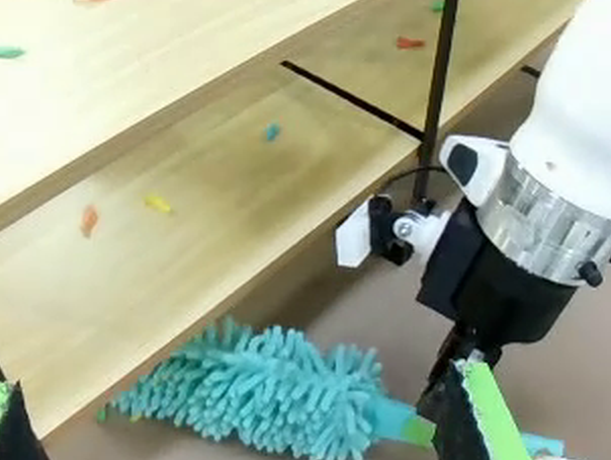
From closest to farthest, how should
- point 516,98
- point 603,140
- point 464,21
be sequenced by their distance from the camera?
point 603,140
point 464,21
point 516,98

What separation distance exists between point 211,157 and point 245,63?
0.714 feet

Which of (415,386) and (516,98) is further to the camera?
(516,98)

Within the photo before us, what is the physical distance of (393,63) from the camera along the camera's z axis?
70.0cm

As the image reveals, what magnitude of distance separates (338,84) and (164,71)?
1.050ft

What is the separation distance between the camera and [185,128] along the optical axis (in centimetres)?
62.5

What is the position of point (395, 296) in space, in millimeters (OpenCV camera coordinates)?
(88, 65, 707)

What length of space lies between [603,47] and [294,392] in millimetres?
337

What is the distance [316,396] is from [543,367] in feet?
0.78

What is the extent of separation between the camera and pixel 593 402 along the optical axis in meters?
0.63

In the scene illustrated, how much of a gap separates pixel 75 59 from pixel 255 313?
358mm

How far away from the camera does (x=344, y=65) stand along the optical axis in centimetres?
69.5

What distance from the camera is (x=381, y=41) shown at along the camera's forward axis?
0.72 meters

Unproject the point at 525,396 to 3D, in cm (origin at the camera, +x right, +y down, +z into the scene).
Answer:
(20.0, 14.9, 63.5)

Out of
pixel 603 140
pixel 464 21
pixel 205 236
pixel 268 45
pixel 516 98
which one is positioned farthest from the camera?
pixel 516 98

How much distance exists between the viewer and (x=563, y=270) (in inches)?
15.95

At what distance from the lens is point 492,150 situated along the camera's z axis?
1.423 feet

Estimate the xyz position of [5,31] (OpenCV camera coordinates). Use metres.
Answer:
(-0.179, -0.120, 0.405)

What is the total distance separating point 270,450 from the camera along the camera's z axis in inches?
22.15

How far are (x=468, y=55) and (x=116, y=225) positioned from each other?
1.278 feet

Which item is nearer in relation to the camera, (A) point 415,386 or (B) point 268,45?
(B) point 268,45

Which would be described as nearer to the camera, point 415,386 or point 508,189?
point 508,189

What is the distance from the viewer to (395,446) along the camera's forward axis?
0.60 meters
